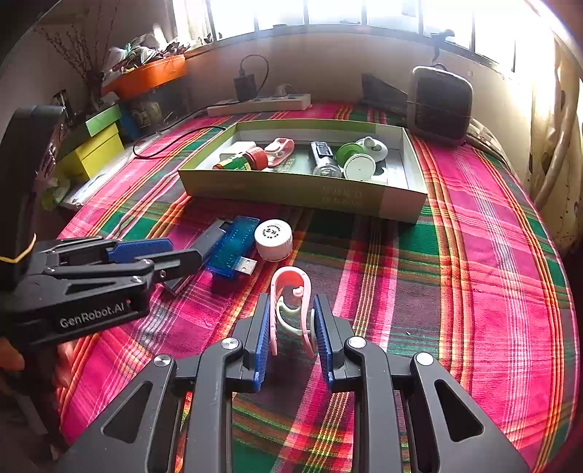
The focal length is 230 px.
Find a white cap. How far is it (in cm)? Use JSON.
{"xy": [272, 234], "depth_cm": 16.0}
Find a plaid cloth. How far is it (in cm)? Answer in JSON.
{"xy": [468, 286], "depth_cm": 13.1}
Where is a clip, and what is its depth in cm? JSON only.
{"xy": [288, 275], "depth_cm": 12.3}
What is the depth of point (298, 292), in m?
0.113
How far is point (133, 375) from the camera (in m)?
0.109
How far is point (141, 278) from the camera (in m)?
0.089
